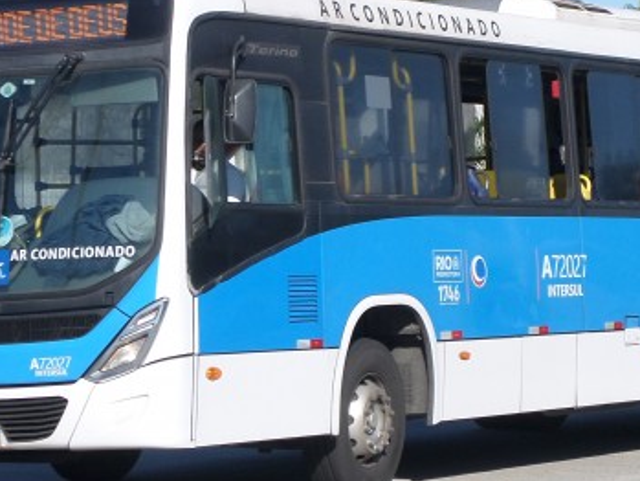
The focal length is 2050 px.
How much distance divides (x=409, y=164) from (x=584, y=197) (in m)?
2.23

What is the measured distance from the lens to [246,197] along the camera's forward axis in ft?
41.1

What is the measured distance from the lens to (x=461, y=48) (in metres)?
14.7

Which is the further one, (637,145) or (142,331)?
(637,145)

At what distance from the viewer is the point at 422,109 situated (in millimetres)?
14229

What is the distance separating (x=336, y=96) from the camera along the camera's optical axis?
44.1ft

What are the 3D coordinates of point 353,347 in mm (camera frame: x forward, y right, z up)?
(13299, 214, -695)

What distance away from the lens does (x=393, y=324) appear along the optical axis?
1386 cm

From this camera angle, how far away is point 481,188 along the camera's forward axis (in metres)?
14.7

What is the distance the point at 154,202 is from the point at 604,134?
17.3 feet

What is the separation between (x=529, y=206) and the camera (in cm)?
1520

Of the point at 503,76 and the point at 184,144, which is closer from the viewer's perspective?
the point at 184,144

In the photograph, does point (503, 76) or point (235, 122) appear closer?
point (235, 122)

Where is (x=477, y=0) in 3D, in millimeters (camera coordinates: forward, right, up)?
(17075, 1318, 2001)

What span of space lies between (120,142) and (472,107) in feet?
11.5

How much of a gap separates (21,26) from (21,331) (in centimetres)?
192

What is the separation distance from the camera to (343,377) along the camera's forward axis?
13.1 m

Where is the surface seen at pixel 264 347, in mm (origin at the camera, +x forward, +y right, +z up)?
(12489, -334, -652)

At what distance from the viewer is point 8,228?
12.2m

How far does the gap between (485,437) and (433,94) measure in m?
4.98

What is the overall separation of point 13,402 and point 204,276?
1.33 m
